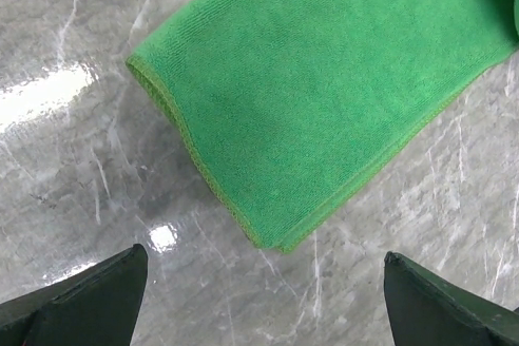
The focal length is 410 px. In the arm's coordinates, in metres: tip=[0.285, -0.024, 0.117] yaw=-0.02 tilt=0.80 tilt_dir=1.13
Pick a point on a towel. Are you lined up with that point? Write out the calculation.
Towel: at (334, 92)
Spot straight below the gripper: (200, 210)
Offset right in the picture ≈ 0.085 m
Offset up in the picture ≈ 0.073 m
Picture right, in the arm's axes = (cos(yaw), sin(yaw)) = (cos(-0.02), sin(-0.02)) = (1.000, -0.020)
Picture up, in the arm's axes = (-sin(yaw), cos(yaw)) = (0.020, 1.000)
Move = offset right * picture right + offset up * picture up = 0.085 * (1.000, -0.020) + 0.073 * (0.020, 1.000) = (0.086, 0.071) m
New position = tip + move = (0.285, -0.024) + (0.086, 0.071) = (0.371, 0.047) m
Distance to move = sqrt(0.086^2 + 0.071^2) = 0.112 m
Lined up (within 0.02 m)? 0.112 >= 0.02, so no
